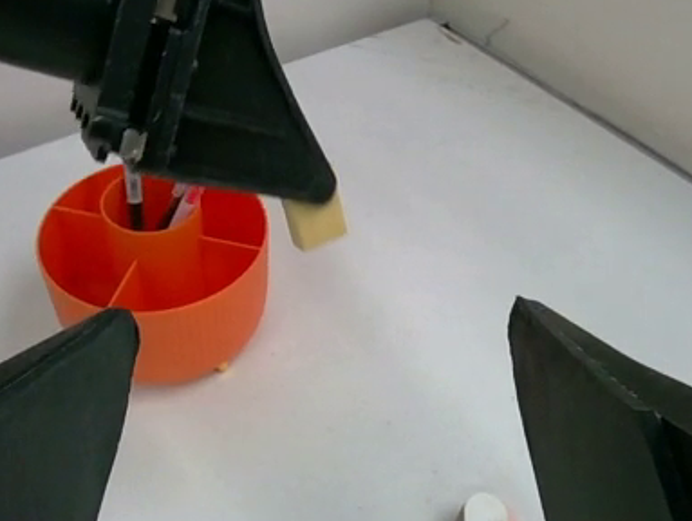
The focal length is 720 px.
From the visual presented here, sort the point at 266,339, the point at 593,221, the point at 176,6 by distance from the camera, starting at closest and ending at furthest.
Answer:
the point at 176,6 → the point at 266,339 → the point at 593,221

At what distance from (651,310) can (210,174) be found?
43.7 centimetres

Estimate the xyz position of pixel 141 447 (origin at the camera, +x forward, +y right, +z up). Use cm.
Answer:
(46.0, -13.0, -11.9)

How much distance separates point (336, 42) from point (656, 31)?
0.367 m

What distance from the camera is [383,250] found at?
1.964 feet

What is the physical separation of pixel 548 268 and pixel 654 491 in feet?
1.750

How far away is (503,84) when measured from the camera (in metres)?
0.794

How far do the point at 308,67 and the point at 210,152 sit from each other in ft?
1.832

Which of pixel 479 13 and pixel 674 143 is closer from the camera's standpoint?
pixel 674 143

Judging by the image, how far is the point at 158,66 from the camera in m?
0.229

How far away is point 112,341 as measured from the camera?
0.444 feet

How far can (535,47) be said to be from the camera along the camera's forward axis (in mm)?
810

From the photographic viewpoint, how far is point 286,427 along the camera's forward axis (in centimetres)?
47.7

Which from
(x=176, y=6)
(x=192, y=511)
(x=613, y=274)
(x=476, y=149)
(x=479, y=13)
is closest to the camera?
(x=176, y=6)

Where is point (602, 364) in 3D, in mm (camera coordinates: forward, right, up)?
(105, 37, -15)

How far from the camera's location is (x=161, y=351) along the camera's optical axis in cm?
44.2

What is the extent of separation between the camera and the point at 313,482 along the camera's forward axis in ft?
1.484

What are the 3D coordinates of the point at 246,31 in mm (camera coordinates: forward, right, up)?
(249, -35, 81)

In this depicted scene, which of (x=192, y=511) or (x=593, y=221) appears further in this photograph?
(x=593, y=221)

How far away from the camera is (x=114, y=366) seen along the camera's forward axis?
0.137 m

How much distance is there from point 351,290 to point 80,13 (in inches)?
14.70

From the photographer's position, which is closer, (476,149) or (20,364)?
(20,364)

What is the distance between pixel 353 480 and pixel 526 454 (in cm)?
11.7
